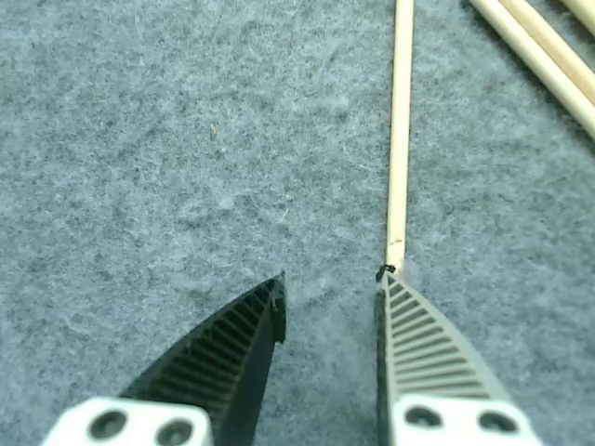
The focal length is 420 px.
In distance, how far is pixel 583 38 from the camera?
0.425 feet

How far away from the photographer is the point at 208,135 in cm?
14.6

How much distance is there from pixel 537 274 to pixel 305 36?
0.350ft

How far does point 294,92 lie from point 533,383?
0.117m

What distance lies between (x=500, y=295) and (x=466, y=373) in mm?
51

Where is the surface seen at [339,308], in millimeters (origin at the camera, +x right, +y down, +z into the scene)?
(13, 27, 134)

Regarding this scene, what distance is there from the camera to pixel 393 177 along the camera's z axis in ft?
0.440

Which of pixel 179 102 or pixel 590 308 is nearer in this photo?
pixel 590 308

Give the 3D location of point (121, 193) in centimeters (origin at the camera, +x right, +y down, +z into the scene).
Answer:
(-6.3, -1.0, 14.9)

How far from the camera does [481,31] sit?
0.135m

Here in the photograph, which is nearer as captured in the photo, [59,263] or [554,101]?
[554,101]

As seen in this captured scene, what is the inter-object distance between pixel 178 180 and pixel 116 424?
0.089 meters

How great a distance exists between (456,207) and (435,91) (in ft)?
0.125

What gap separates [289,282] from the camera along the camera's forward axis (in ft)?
0.450

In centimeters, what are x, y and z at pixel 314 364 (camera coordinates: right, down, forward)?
(0.5, 4.5, 13.4)

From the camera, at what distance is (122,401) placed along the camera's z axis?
75 millimetres

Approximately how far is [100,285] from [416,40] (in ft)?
0.445

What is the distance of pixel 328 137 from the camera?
0.457 feet

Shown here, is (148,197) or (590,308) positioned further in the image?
(148,197)

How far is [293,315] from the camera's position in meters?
0.136

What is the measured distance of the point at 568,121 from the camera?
129 mm
